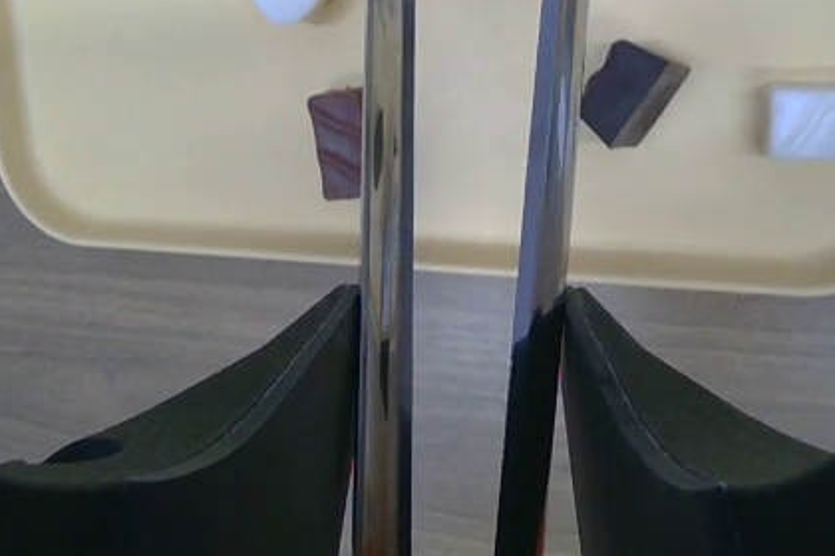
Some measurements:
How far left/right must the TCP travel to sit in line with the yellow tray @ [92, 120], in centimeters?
Left 13.8 centimeters.
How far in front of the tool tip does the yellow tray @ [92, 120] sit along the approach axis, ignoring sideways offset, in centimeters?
12.1 centimeters.
